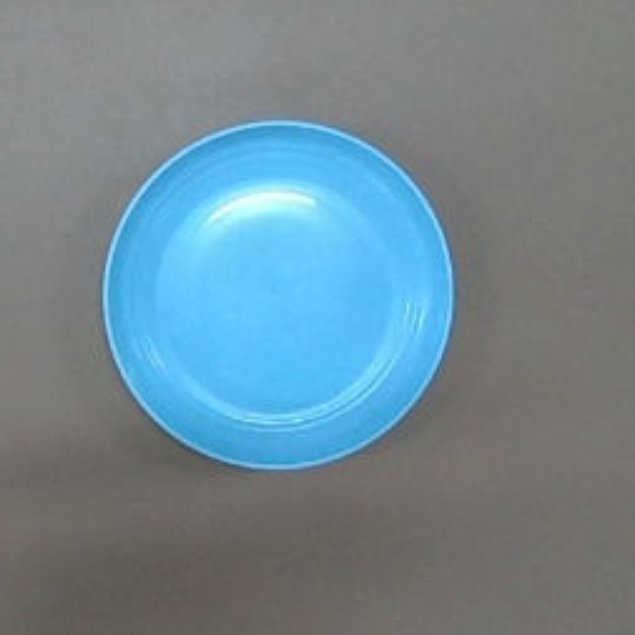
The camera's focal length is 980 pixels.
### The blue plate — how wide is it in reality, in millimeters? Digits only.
197

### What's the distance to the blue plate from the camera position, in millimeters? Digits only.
566

